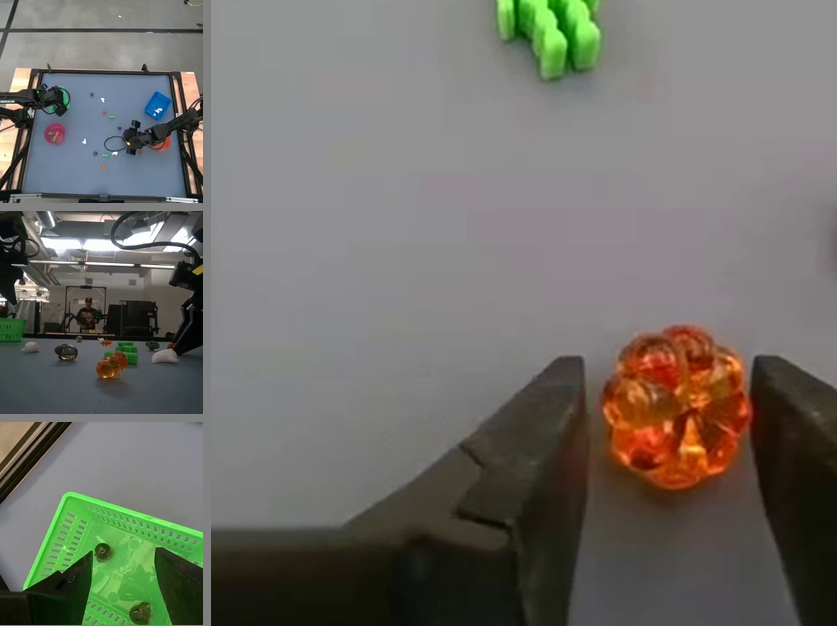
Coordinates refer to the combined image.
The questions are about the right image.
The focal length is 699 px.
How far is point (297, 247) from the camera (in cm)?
11.3
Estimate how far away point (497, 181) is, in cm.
12.1
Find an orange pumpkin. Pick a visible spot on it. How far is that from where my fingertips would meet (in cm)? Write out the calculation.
Where the fingertips would meet: pixel (662, 404), depth ≈ 10.9 cm
Orange pumpkin: pixel (673, 408), depth ≈ 10.0 cm
Forward = object depth − fingertip depth = 10.0 − 10.9 = -0.9 cm
Right of the fingertips ≈ 0.1 cm
Down from the fingertips ≈ -0.1 cm
Distance = √(forward² + right² + down²) = √((-0.9)² + 0.1² + (-0.1)²) = 0.9 cm
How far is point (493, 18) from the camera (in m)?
0.131
